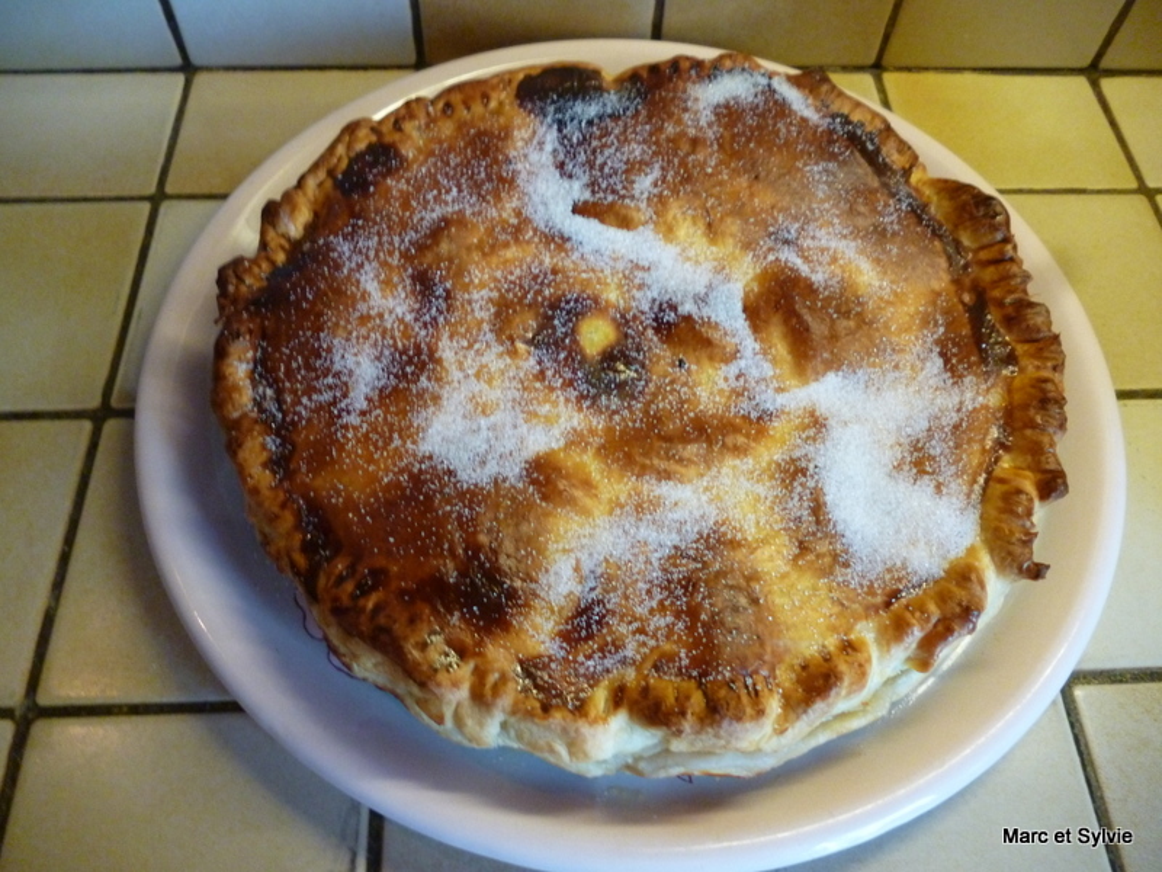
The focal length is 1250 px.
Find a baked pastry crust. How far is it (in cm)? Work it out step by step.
Position in the image: (642, 409)
Endpoints: (218, 368), (1055, 455)
Span in pixels = sqrt((1055 - 218)^2 + (455 - 368)^2) = 842 px
True span ≈ 26.1 cm
Distance from the camera = focal length * true span / span in pixels = 1250 * 26.1 / 842 = 38.7 cm
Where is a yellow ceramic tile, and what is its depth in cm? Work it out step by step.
Position in the image: (118, 603)
Endpoints: (106, 426), (127, 699)
Span in pixels = sqrt((127 - 106)^2 + (699 - 426)^2) = 274 px
True span ≈ 9.0 cm
Distance from the camera = focal length * true span / span in pixels = 1250 * 9.0 / 274 = 41.1 cm
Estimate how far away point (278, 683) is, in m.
0.369
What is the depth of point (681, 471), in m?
0.379
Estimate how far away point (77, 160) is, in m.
0.513
